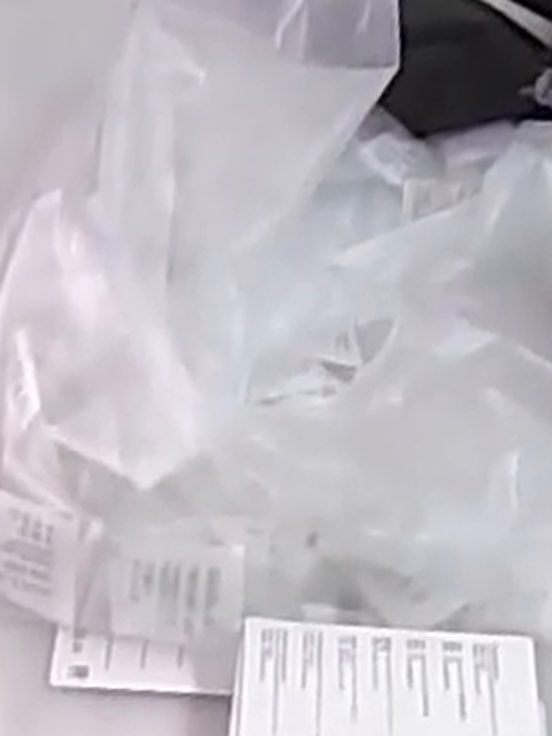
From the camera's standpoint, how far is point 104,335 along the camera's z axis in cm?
47.5

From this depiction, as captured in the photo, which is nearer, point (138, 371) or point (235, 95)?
point (138, 371)

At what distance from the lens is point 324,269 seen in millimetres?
540

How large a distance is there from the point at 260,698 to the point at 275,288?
15.8 cm

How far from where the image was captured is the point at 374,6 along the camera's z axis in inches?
23.74

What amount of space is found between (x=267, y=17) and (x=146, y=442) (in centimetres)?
23.8

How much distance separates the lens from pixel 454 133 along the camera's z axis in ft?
2.119

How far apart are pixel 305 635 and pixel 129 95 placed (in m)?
0.223

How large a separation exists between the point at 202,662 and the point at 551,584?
114 millimetres

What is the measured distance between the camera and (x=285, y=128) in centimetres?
57.7

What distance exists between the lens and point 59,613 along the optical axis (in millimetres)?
465

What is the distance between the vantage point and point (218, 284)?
0.511m

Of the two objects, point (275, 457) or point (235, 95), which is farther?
point (235, 95)

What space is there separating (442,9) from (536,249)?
16.6 cm

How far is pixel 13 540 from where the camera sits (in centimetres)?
45.7

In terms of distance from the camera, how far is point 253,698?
430 millimetres

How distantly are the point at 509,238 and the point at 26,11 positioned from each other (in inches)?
20.34

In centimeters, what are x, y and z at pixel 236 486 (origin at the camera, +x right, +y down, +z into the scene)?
(-1.2, 3.7, 45.2)

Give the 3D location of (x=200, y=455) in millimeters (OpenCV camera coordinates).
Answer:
(-23, 27, 452)

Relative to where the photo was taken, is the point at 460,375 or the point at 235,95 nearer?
the point at 460,375

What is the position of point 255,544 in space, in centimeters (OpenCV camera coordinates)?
(-0.7, 5.5, 45.2)
